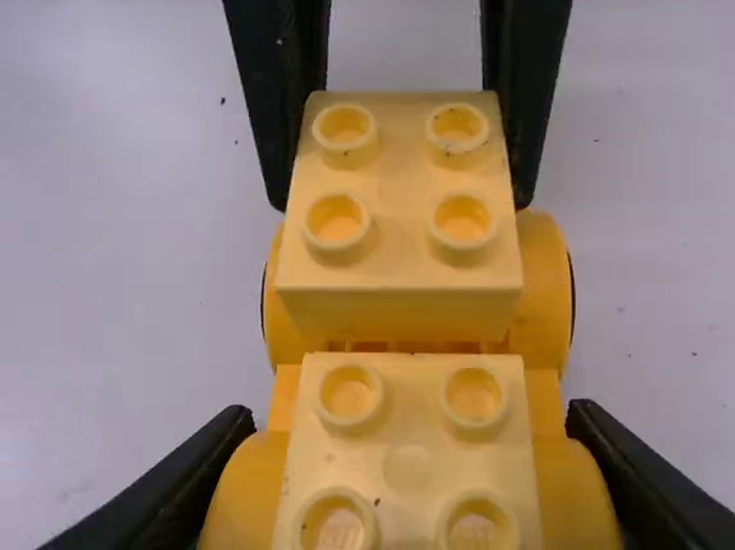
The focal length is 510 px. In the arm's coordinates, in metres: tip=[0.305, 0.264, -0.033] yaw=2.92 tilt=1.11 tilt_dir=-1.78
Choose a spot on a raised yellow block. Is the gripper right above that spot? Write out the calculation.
Raised yellow block: pixel (400, 191)
Going straight down, the gripper lands at: (415, 432)
Offset right in the picture: about -0.001 m
Offset up in the picture: about 0.018 m
Picture right, in the arm's axes = (cos(yaw), sin(yaw)) = (cos(2.92), sin(2.92)) = (-0.976, 0.220)
Picture up, in the arm's axes = (-sin(yaw), cos(yaw)) = (-0.220, -0.976)
Move = offset right * picture right + offset up * picture up = -0.001 * (-0.976, 0.220) + 0.018 * (-0.220, -0.976) = (-0.003, -0.018) m
Goal = tip + move = (0.305, 0.264) + (-0.003, -0.018) = (0.302, 0.246) m
Distance to move = sqrt((-0.003)^2 + (-0.018)^2) = 0.018 m
Lined up (within 0.02 m)? 0.018 < 0.02, so yes
